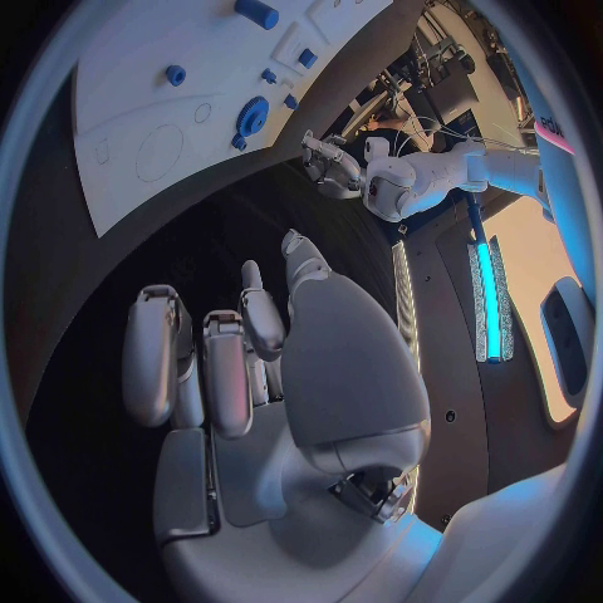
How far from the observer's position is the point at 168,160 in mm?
144

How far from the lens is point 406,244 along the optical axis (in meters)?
2.196

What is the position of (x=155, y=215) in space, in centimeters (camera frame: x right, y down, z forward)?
(-21.9, -10.6, 19.5)

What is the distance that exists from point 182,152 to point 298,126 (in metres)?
0.361

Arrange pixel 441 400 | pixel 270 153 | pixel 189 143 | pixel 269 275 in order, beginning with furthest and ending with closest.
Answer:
pixel 441 400
pixel 269 275
pixel 270 153
pixel 189 143

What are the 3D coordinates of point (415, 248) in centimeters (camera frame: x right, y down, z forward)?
(168.0, -60.0, 202.3)

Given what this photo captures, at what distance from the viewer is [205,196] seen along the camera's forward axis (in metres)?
0.306

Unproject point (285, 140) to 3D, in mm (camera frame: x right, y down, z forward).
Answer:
(-31, -367, 401)

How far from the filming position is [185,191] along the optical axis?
231 mm

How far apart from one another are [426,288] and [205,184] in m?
2.142

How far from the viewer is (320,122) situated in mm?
467

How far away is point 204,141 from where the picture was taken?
0.565 ft

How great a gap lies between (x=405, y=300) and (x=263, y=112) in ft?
6.865

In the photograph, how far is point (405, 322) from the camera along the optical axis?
165.1 cm

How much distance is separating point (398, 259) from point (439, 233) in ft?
2.209

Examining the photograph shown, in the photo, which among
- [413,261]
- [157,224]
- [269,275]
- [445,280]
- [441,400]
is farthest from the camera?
[413,261]

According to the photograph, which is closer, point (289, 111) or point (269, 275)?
point (289, 111)

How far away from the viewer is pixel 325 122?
0.498m

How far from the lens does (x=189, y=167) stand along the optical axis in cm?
18.9

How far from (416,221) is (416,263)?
0.616 meters

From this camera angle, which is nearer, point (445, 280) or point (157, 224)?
point (157, 224)

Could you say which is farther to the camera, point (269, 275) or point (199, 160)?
point (269, 275)

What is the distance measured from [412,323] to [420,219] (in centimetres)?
139.9
